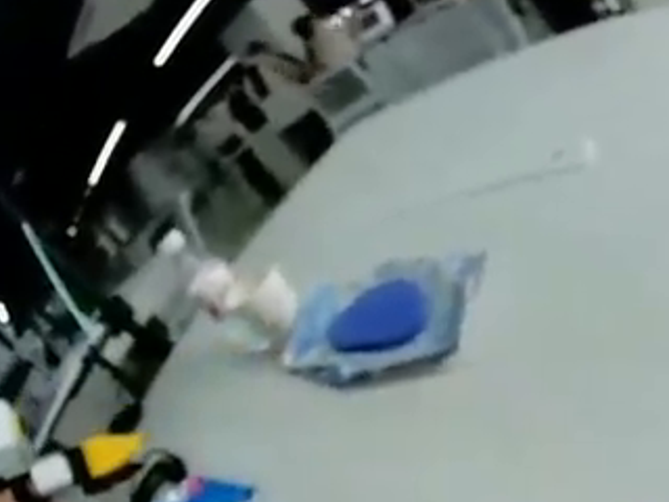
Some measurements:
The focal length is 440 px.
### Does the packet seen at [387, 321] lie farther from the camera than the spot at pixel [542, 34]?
no

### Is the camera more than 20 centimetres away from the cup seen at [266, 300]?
yes

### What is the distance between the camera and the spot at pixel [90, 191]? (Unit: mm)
4243

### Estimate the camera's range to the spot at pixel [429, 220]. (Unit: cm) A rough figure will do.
48

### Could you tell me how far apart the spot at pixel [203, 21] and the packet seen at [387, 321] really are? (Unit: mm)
4267

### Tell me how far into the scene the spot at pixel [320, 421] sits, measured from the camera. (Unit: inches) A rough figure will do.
14

